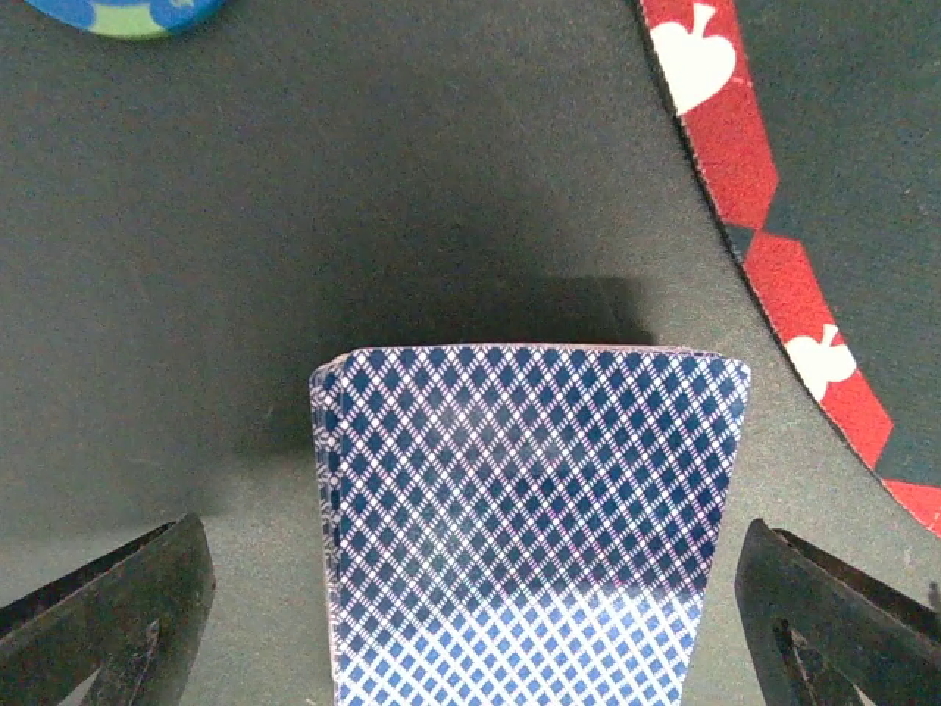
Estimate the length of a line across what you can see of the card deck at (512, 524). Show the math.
Physical size: about 6.3 cm
Opposite edges: (322, 524), (719, 524)
Apparent size = 719 - 322 = 397 px
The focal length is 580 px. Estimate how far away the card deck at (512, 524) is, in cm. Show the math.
Depth = focal length * physical size / apparent size = 580 * 6.3 / 397 = 9.2 cm
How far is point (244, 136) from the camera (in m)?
0.087
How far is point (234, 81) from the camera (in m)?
0.085
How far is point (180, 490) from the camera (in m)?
0.106
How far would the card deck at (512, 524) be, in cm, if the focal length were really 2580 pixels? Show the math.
Depth = focal length * physical size / apparent size = 2580 * 6.3 / 397 = 40.9 cm
